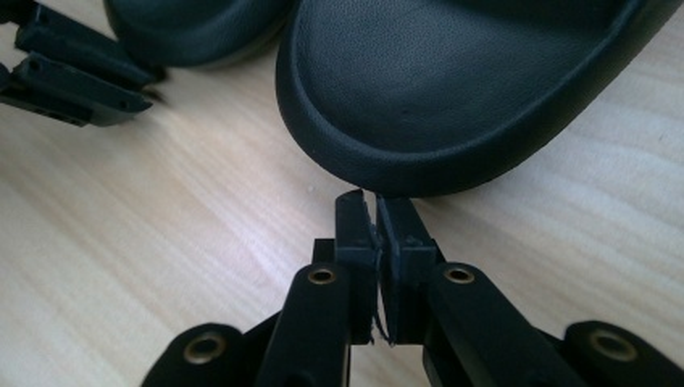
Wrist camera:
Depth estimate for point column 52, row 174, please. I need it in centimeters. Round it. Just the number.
16
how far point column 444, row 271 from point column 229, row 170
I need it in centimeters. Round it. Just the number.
10
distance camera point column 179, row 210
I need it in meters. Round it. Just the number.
0.14
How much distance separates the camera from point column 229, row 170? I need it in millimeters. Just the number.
142
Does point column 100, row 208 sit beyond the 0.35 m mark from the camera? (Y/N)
N
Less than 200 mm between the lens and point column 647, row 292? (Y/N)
Y
